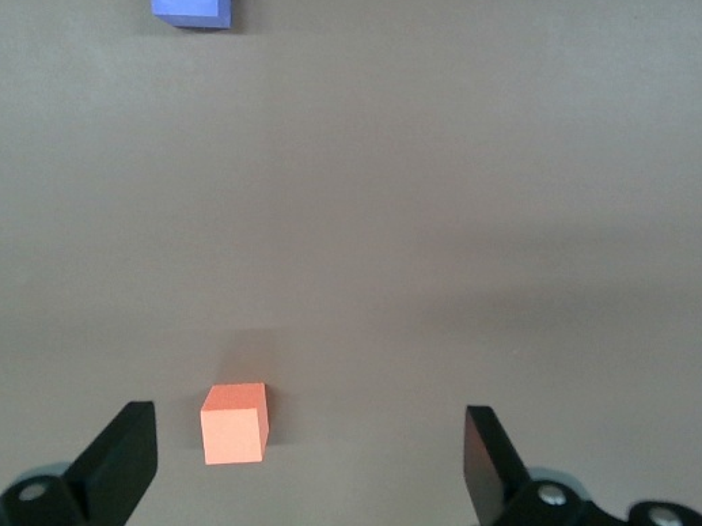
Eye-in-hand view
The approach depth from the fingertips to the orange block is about 374 mm.
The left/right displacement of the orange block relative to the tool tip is 107 mm to the left.
